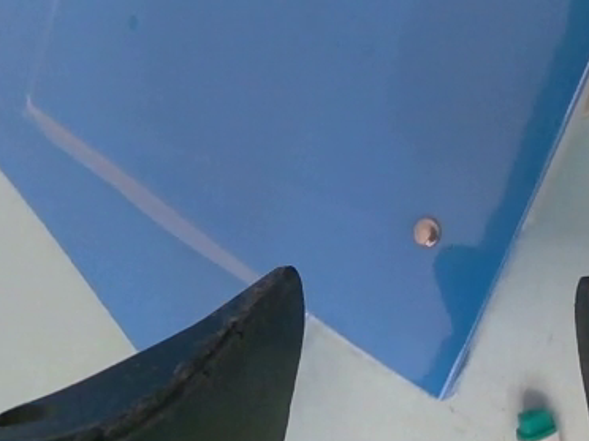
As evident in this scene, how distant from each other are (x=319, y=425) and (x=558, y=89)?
156mm

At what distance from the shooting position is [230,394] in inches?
4.13

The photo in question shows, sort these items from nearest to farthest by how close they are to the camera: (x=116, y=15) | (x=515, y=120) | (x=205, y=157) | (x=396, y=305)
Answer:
1. (x=515, y=120)
2. (x=396, y=305)
3. (x=205, y=157)
4. (x=116, y=15)

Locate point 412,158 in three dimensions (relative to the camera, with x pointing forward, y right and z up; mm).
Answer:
(180, 32, 17)

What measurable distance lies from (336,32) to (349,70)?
0.041 ft

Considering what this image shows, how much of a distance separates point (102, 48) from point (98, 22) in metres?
0.010

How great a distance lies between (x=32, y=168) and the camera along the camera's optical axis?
32.5 cm

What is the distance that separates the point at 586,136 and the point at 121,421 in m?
0.155

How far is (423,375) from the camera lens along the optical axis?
177 mm

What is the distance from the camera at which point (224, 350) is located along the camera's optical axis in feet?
0.347

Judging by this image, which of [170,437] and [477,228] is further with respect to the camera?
[477,228]

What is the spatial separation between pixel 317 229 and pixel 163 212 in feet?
0.276

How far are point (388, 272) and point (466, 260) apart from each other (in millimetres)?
25

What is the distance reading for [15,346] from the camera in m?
0.357

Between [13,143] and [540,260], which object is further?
[13,143]

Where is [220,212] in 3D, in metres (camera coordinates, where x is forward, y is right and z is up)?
(0.244, -0.024, 0.003)

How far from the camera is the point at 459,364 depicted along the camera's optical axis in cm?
17.2

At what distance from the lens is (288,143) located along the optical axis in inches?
8.46

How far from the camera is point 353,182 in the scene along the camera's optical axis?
0.195m

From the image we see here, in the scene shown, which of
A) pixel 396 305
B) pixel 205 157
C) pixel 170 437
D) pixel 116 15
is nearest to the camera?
pixel 170 437

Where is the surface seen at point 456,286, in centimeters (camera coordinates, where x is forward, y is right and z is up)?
(16.9, 4.1, -1.7)

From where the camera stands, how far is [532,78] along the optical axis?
15.5 centimetres
